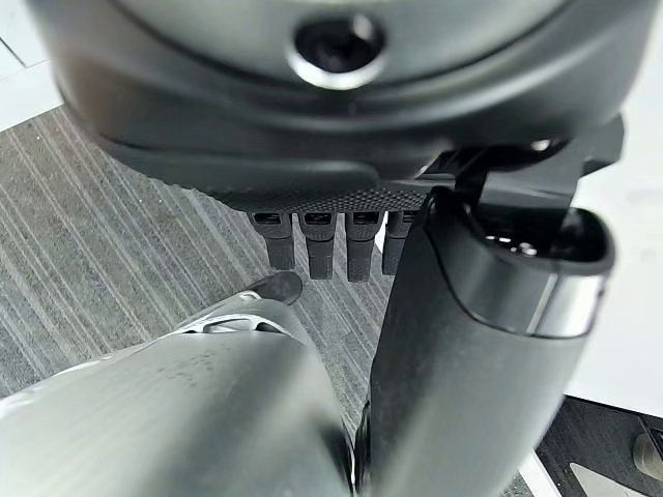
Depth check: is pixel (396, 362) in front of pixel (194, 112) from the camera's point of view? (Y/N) N
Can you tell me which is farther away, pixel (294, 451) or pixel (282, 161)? Pixel (294, 451)
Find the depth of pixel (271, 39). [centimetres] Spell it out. Four centimetres
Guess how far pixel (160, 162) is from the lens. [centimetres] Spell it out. Six centimetres
